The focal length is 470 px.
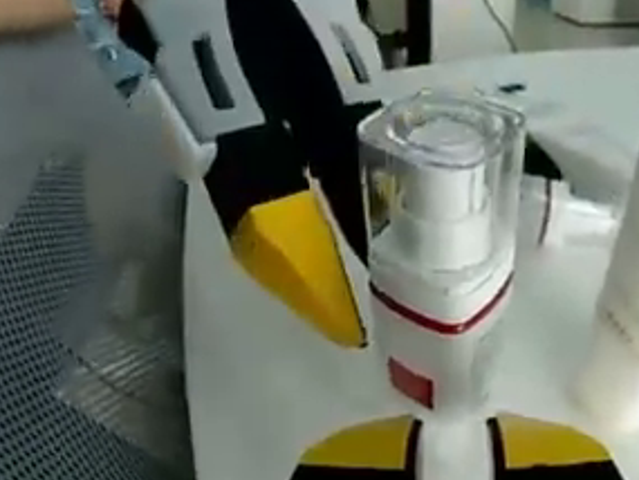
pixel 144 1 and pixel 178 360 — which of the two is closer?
pixel 144 1

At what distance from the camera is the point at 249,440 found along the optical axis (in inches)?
6.72

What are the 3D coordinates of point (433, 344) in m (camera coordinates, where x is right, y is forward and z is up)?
(0.027, 0.112, -0.026)

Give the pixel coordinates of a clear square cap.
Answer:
(438, 245)

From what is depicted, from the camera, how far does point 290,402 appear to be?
0.18 meters

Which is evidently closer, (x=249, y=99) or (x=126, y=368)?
(x=249, y=99)

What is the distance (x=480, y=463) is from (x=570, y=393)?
46mm

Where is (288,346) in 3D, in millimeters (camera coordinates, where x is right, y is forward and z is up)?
(-15, 204, -46)

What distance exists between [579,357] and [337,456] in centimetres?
12.9

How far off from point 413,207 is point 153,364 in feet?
0.55

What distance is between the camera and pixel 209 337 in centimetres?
21.4

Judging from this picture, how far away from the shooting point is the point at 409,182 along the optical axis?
9.2 centimetres

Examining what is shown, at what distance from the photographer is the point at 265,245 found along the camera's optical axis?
0.12 metres

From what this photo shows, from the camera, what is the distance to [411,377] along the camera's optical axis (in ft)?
0.41

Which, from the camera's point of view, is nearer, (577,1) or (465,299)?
(465,299)

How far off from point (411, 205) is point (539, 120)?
0.954 feet

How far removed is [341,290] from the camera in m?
0.13

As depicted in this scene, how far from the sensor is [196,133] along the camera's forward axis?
123mm
